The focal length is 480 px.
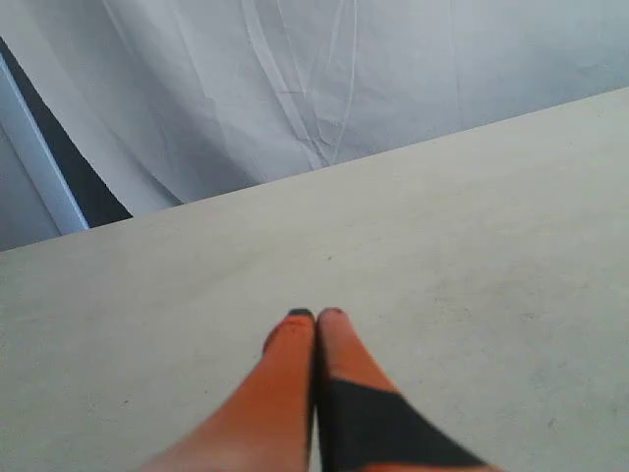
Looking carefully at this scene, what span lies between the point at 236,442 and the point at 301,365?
2.5 centimetres

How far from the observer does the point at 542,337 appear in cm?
34.6

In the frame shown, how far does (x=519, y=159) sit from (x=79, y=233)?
2.017ft

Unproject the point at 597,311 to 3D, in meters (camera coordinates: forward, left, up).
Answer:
(0.356, -0.207, -0.071)

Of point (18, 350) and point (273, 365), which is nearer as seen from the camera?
point (273, 365)

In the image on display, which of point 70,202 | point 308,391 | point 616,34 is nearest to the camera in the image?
point 308,391

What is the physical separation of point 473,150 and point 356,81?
0.23 meters

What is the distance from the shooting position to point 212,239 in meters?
0.60

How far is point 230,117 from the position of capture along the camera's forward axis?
0.78 meters

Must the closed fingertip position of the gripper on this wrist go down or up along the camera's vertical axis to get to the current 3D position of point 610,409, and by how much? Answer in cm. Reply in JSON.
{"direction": "down", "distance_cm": 8.3}

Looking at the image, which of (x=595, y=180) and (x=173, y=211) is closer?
(x=595, y=180)

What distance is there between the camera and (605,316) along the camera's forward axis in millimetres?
350

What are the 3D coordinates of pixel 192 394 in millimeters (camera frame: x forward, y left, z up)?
(375, 93, -139)

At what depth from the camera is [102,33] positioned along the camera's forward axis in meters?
0.69

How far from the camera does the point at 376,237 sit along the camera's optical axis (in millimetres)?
512

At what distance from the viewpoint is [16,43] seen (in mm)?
669

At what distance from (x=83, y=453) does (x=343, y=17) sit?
0.64 m

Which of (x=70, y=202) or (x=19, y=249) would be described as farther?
(x=70, y=202)

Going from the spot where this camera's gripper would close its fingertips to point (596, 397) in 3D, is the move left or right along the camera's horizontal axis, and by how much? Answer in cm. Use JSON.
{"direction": "right", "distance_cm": 17.0}

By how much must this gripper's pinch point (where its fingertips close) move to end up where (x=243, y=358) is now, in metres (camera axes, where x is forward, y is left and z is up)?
(0.276, 0.059, -0.086)

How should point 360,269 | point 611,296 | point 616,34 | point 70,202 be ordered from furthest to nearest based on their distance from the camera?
point 70,202
point 616,34
point 360,269
point 611,296

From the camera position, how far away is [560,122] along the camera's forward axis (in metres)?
0.67

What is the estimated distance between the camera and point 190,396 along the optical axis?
1.223 feet

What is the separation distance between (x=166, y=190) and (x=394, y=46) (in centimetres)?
44.3

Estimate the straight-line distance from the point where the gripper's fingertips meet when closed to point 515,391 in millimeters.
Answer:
246

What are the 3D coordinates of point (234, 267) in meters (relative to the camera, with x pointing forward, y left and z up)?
(0.523, 0.086, -0.058)

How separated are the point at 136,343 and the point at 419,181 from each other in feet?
1.22
